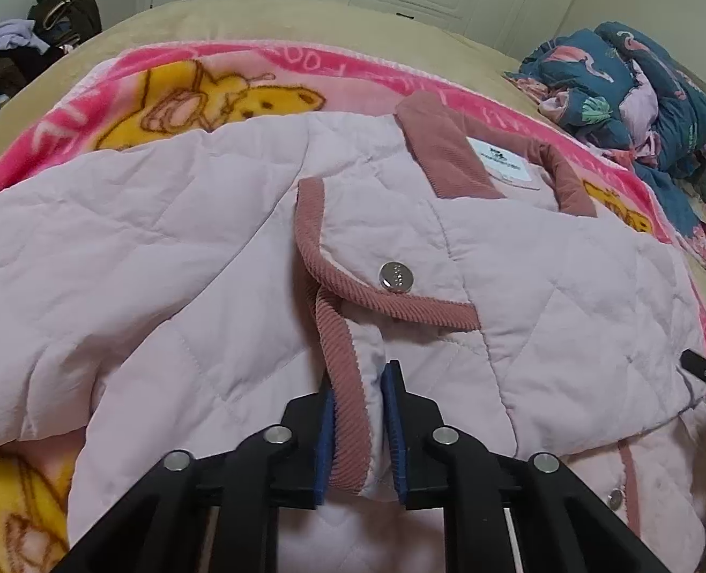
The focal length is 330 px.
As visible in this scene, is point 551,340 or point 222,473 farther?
point 551,340

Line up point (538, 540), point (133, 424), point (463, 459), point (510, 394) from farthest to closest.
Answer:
point (510, 394) → point (133, 424) → point (463, 459) → point (538, 540)

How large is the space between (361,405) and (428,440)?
0.030 m

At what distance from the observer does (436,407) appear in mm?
91

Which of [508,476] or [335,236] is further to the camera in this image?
[335,236]

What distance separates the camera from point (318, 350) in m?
0.139

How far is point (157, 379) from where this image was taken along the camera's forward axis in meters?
0.106

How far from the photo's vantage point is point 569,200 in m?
0.269

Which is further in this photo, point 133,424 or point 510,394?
point 510,394

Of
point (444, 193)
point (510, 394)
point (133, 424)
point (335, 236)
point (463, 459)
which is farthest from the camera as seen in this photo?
point (444, 193)

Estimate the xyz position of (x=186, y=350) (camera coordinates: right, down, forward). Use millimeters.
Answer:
(-65, 25, 116)

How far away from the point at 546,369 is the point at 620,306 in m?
0.099

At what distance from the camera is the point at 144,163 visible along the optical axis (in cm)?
16.0

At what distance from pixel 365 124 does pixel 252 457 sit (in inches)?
9.61

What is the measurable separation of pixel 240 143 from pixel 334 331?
0.497 ft

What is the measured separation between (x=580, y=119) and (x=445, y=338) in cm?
74.8

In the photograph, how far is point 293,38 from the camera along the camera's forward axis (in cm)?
50.0

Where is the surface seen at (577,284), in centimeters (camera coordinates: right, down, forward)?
(12.9, -0.2, 15.9)

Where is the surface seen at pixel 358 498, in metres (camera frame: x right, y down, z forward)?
(0.002, 0.081, 0.107)

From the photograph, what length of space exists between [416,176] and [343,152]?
54 millimetres

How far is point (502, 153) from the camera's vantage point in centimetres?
30.9

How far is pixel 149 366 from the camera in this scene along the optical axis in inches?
4.23

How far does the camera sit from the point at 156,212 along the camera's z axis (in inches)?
5.78
